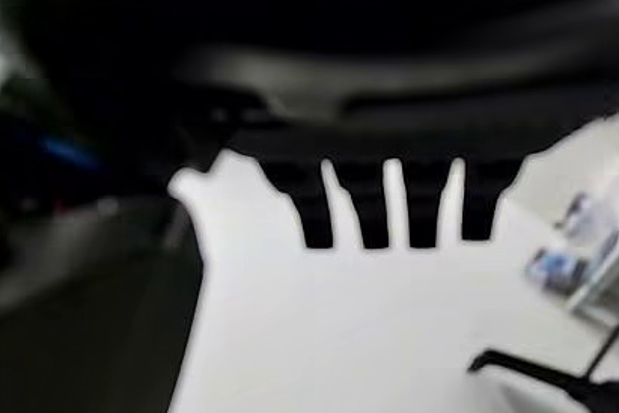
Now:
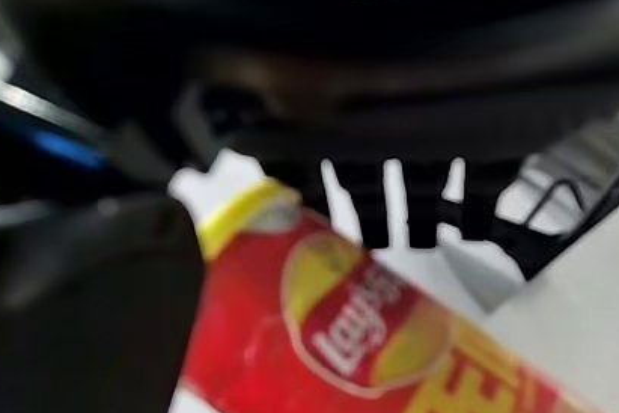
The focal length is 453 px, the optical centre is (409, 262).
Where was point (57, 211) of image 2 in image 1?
on the gripper
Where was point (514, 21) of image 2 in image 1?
on the gripper
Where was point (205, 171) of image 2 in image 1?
on the gripper
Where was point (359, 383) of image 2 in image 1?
out of view
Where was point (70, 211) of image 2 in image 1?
on the gripper
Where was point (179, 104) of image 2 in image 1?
on the gripper
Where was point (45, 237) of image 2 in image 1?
on the gripper
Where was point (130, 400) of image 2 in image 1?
on the gripper
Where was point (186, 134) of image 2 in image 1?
on the gripper
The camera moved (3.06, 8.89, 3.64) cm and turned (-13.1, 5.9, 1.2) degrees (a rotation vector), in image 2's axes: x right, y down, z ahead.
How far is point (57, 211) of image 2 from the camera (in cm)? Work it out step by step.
Match in image 1: it moves with the camera, so can't triangulate
Depth by eye ≈ 6.5 cm
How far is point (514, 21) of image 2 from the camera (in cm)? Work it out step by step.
Match in image 1: it moves with the camera, so can't triangulate
Depth by eye ≈ 4.6 cm
